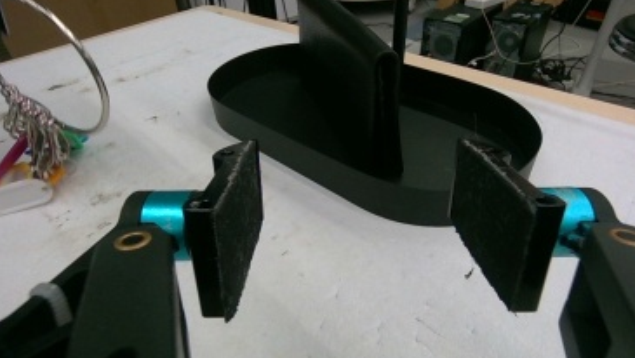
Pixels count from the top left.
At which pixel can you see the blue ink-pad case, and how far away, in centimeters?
Can't see any blue ink-pad case

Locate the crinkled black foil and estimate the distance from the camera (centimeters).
Not in the image

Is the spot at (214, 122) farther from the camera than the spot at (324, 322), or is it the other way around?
spot at (214, 122)

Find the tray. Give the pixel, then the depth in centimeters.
(496, 129), 30.7 cm

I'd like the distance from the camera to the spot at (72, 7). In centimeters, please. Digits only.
160.4

